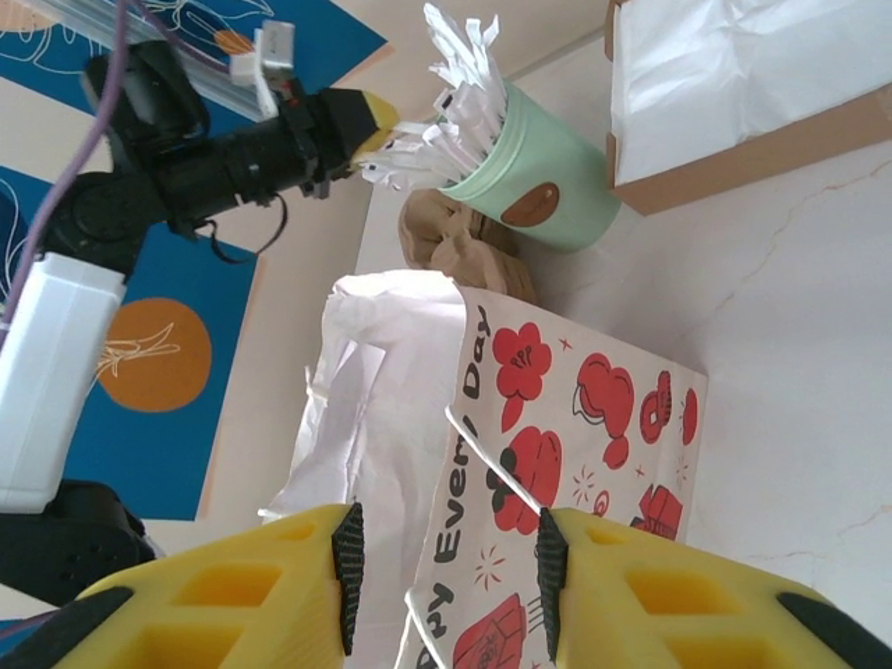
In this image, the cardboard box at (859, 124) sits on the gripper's right.
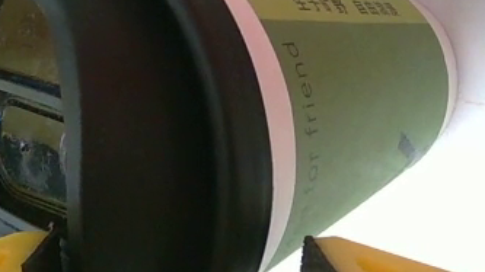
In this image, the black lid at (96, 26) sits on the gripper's left.
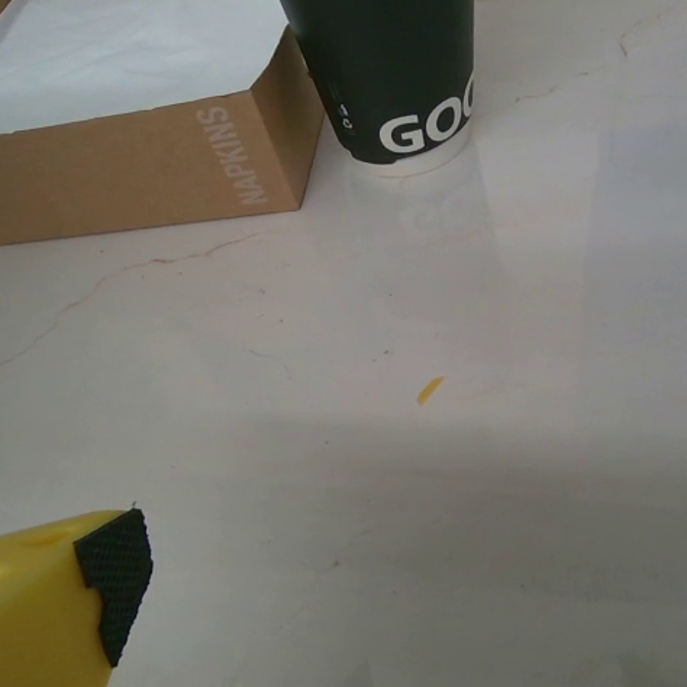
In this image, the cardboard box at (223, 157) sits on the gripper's left.
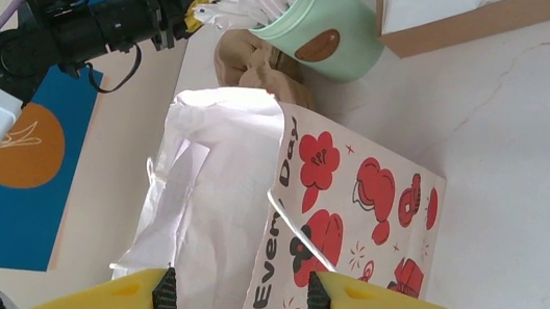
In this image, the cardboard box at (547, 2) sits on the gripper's right.
